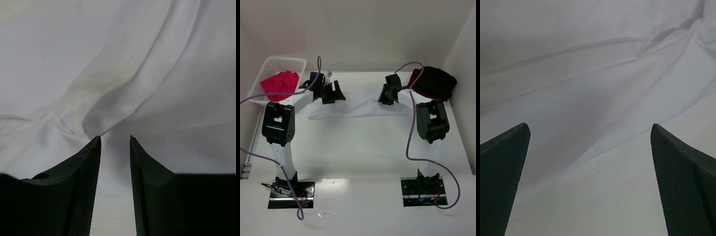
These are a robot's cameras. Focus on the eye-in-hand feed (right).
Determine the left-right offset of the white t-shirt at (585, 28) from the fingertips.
Left: 0.5 cm
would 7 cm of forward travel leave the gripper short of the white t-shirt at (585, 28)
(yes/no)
Yes
